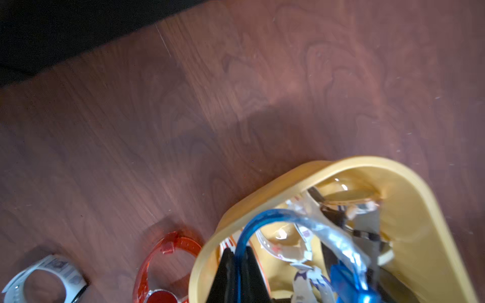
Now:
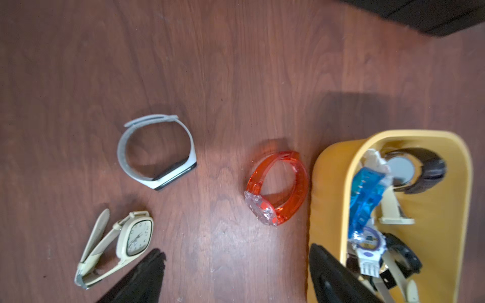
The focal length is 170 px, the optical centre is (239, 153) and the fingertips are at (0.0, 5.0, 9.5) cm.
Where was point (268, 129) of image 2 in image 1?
[142, 217]
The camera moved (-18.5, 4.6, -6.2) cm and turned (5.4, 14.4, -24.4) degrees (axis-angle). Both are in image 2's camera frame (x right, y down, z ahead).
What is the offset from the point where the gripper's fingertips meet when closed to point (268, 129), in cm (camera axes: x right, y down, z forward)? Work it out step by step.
Match in image 1: (142, 217)
Lens distortion: small
Without the rotation = (142, 217) rotated by (-5.4, -14.4, 24.4) degrees = (41, 183)
Disparity in x = 41 - 268 = -227 px
Pixels from centre = 41 - 239 = -198 px
Depth = (focal length * move right - pixels from centre * move ahead) / disparity = (170 * (-18.5) - (-198) * (-6.2)) / (-227) = (-3145 - 1227.6) / (-227) = -4372.6 / (-227) = 19.3 cm
Right of the camera ≈ 3.2 cm
Down from the camera ≈ -2.6 cm
From the fingertips = (right, down, depth) - fingertips = (3.2, -2.6, 19.3) - (0.0, 5.0, 9.5) = (3.2, -7.6, 9.8) cm
Between the fingers? no
